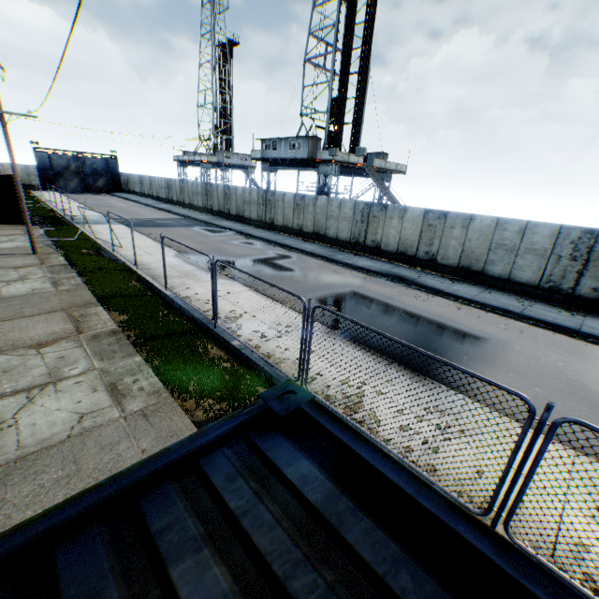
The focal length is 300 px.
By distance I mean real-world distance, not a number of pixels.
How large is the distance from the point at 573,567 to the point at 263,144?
33500 millimetres

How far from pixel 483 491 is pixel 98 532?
5.48m

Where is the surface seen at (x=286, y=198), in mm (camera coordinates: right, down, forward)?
(-1053, -8383, 24953)

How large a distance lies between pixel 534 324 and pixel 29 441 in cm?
1533

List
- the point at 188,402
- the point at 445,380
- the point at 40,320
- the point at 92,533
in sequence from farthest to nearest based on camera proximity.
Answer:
the point at 40,320 → the point at 445,380 → the point at 188,402 → the point at 92,533

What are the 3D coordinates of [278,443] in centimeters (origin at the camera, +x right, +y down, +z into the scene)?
(-12, 82, 171)

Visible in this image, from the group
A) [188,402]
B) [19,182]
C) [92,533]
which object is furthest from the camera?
[19,182]

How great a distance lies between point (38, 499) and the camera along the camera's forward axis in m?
4.09

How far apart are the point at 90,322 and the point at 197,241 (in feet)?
44.7

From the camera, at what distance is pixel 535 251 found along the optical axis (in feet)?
45.2

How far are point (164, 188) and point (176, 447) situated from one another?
48047 millimetres

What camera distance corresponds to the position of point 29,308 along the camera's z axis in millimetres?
9320

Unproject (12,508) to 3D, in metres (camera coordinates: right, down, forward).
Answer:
(-3.79, 2.76, 3.96)

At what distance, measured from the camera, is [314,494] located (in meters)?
1.44

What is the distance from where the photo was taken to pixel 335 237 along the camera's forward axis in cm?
2206

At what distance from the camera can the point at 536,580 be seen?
1.09 m

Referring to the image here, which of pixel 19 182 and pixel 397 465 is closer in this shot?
pixel 397 465

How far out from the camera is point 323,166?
27.7 meters

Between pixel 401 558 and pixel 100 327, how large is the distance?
956 centimetres

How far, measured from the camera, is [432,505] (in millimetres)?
1318

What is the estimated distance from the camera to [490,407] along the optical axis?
6.89 m

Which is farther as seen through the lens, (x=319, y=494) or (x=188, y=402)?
(x=188, y=402)

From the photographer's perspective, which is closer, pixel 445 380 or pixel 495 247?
pixel 445 380
